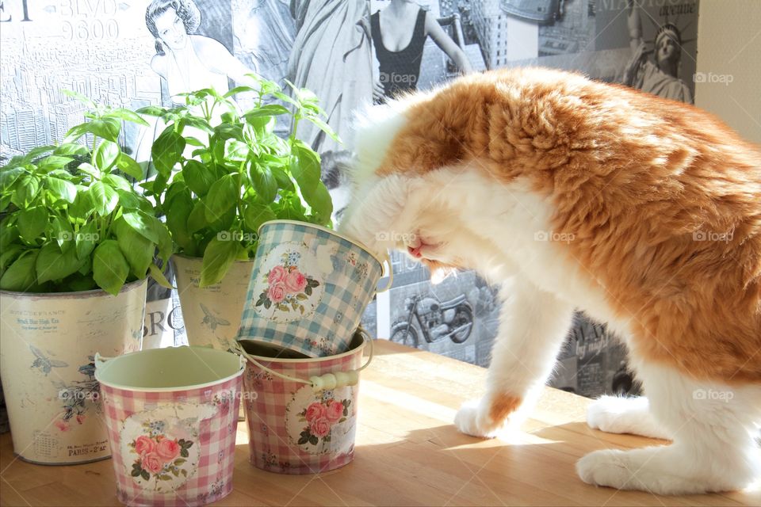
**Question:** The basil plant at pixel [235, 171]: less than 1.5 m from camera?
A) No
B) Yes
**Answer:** B

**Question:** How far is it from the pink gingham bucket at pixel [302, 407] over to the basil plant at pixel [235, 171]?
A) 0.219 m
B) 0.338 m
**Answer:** A

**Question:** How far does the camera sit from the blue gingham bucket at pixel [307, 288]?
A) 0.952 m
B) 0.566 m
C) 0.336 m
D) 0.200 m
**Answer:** A

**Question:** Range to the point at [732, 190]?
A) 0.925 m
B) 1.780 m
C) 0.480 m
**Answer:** A

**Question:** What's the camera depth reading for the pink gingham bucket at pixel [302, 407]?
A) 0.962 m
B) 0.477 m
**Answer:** A

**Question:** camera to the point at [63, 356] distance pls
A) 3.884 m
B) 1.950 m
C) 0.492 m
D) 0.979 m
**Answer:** D

